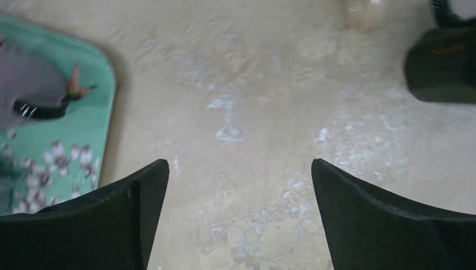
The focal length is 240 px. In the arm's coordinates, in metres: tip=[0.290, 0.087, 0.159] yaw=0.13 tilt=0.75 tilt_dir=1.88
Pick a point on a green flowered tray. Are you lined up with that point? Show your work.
Green flowered tray: at (51, 156)
Where the gripper would land if it went straight down: (261, 131)
Error right in the picture ≈ -0.287 m
Error up in the picture ≈ -0.037 m
Picture right, in the arm's axes = (cos(yaw), sin(yaw)) = (cos(0.13), sin(0.13)) = (0.992, 0.130)
Picture up, in the arm's axes = (-sin(yaw), cos(yaw)) = (-0.130, 0.992)
Move = error right × picture right + error up × picture up = -0.287 × (0.992, 0.130) + (-0.037) × (-0.130, 0.992) = (-0.280, -0.074) m
New position = tip + move = (0.290, 0.087) + (-0.280, -0.074) = (0.010, 0.013) m
Length of the move = √((-0.280)² + (-0.074)²) = 0.290 m
Lined up (within 0.02 m)? 0.290 ≥ 0.02, so no
